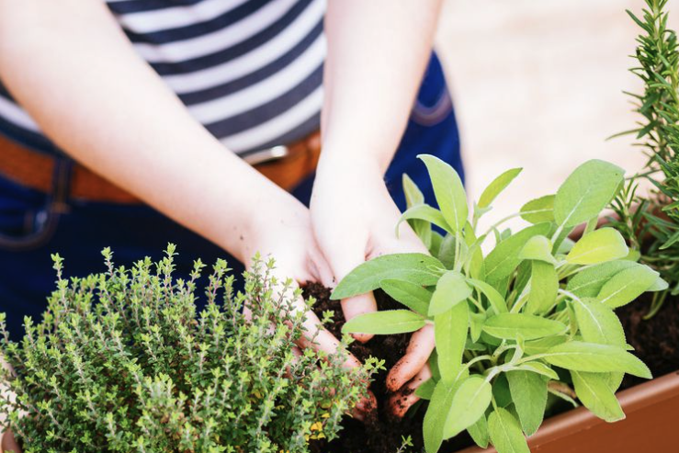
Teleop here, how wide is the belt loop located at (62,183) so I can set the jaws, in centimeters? 1.3 cm.
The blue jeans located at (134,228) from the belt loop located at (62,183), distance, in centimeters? 6.8 cm.
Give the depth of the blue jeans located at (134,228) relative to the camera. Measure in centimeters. 97.0 cm.
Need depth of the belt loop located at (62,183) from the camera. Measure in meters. 0.942 m.
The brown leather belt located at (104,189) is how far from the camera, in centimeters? 94.6 cm.
